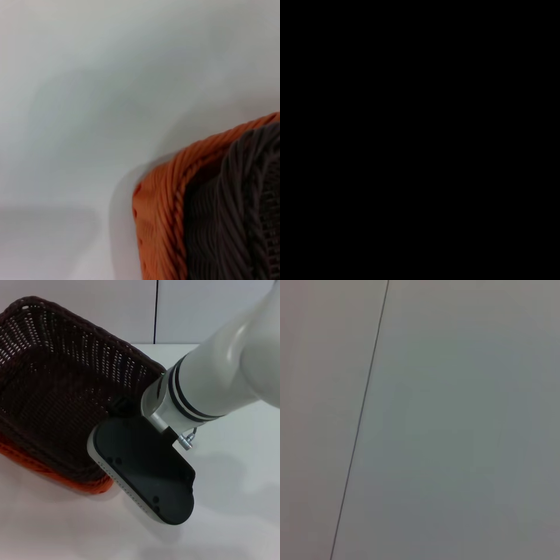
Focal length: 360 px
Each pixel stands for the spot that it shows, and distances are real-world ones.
distance from pixel (3, 36) to pixel (115, 48) - 7.7 cm
distance between pixel (261, 97) and pixel (38, 129) - 21.1 cm
line length pixel (218, 121) to pixel (210, 10) - 9.4 cm
depth to pixel (210, 10) - 30.6 cm
estimated depth of pixel (3, 36) - 22.8 cm
